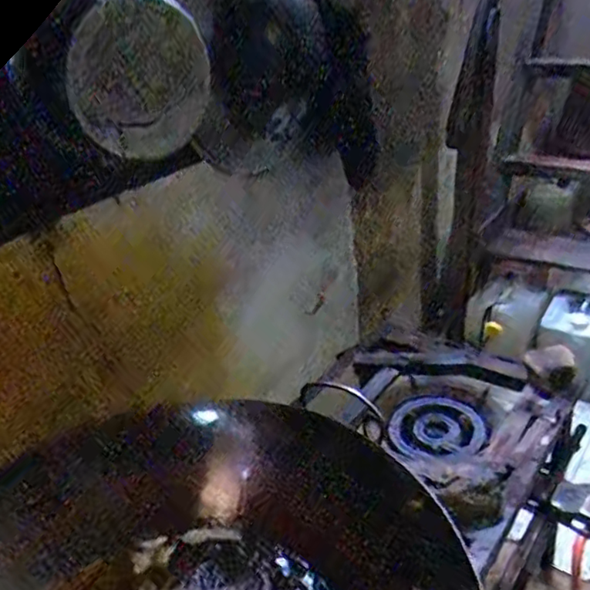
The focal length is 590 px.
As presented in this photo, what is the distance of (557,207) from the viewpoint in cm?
240.6

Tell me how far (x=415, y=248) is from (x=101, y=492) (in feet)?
5.221

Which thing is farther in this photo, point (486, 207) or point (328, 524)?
point (486, 207)

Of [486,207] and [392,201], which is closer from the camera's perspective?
[392,201]

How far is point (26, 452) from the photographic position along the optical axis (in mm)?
1080

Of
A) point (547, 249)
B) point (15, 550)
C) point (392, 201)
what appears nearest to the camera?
point (15, 550)

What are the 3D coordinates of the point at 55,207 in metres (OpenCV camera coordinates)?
(-0.435, -0.159, 1.095)

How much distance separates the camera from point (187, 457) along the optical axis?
3.537 ft

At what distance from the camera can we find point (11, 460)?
1066 millimetres

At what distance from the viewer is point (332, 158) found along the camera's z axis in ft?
5.490

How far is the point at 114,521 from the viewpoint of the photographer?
3.540 ft

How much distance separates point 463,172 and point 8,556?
69.49 inches

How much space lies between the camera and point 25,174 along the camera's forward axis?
1048mm

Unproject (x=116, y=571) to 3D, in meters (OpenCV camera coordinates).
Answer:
(-0.310, 0.482, 1.030)

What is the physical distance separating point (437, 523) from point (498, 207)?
164.4 cm

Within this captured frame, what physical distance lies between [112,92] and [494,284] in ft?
6.629

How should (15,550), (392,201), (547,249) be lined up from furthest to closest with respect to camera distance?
(547,249) → (392,201) → (15,550)

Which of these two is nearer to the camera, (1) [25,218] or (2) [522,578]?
(1) [25,218]

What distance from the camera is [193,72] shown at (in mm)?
932

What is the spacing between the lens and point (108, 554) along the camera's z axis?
1053 millimetres

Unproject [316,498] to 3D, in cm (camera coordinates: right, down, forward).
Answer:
(3.9, 36.1, 104.3)

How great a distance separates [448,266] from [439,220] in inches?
11.13

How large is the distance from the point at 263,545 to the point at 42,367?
52.0cm
